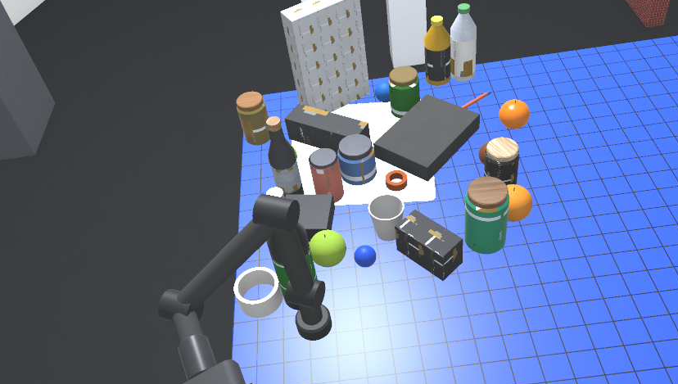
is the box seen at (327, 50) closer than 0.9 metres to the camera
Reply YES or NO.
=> NO
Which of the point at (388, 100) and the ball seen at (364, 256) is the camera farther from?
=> the point at (388, 100)
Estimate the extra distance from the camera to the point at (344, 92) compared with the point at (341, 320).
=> 0.45 metres
